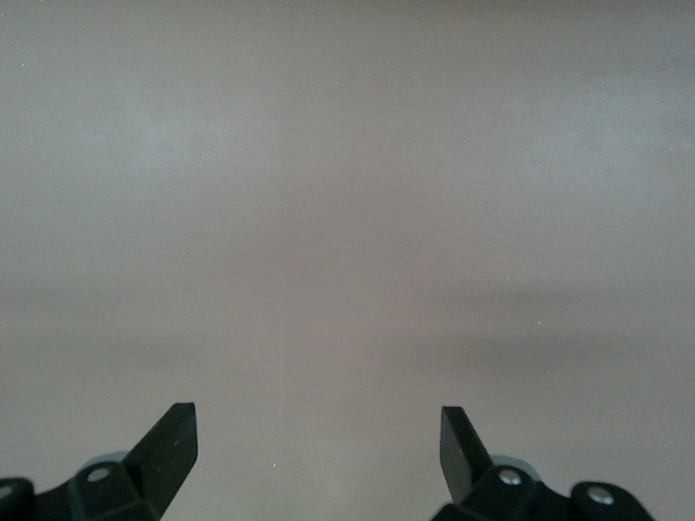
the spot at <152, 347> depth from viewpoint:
58 centimetres.
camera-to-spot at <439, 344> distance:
58 centimetres.
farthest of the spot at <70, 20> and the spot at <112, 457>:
The spot at <112, 457>.
